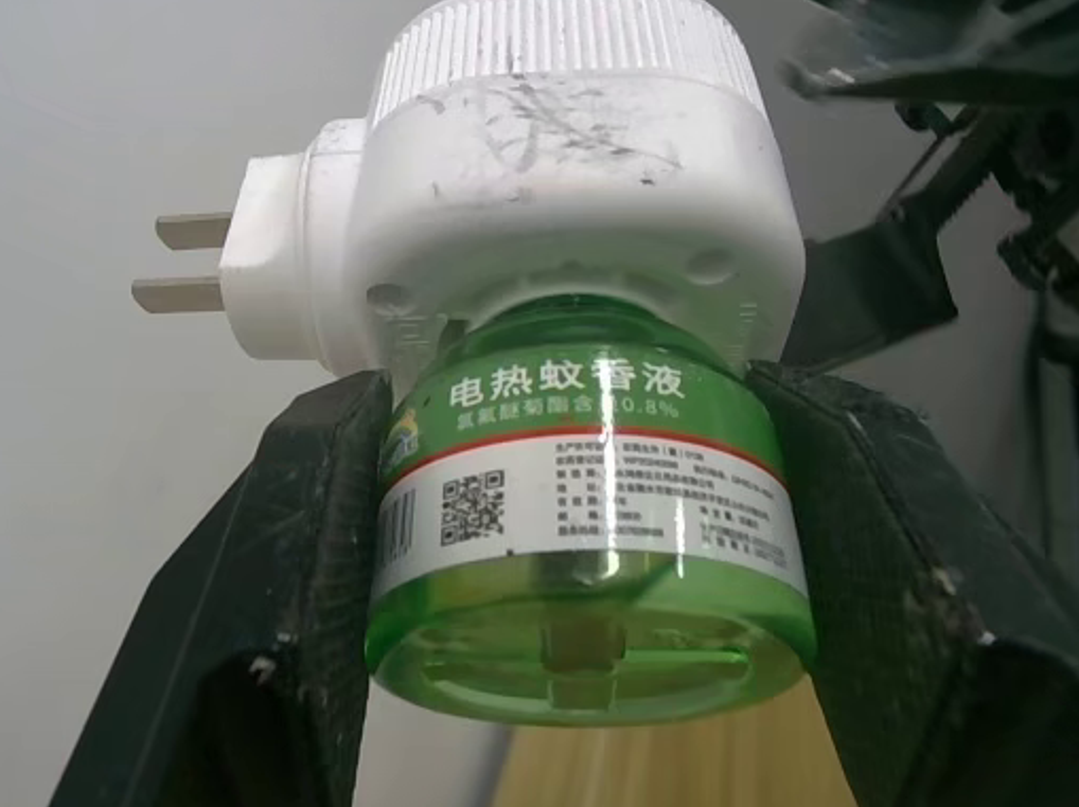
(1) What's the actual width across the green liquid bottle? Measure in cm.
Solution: Just about 3.7 centimetres.
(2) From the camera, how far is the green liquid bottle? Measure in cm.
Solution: Approximately 6.3 centimetres.
